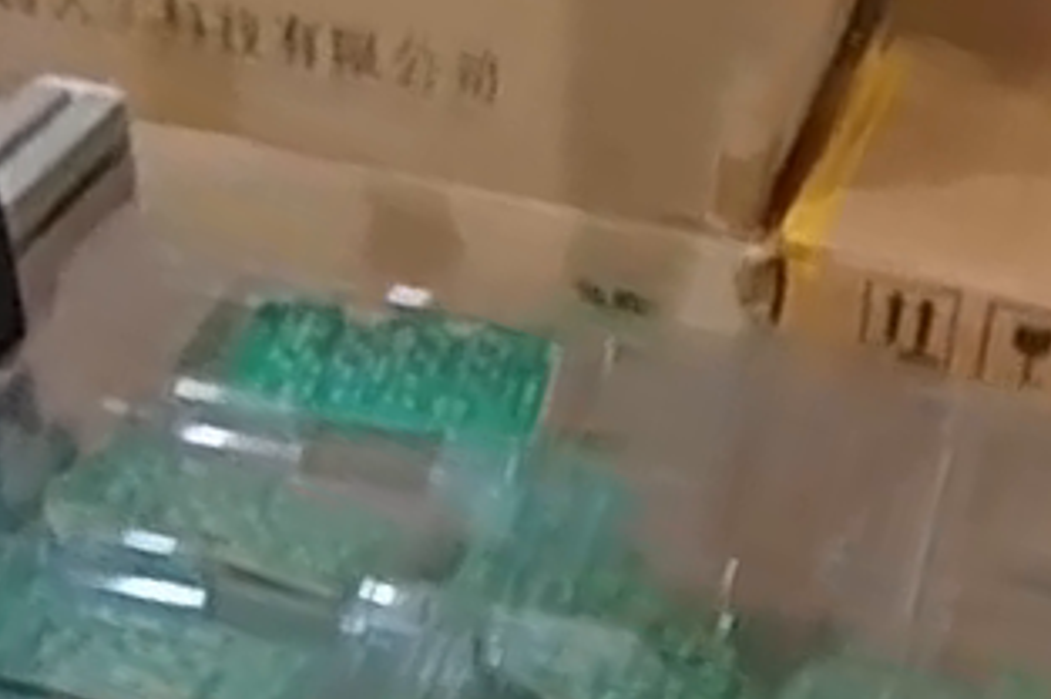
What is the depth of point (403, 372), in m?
0.634
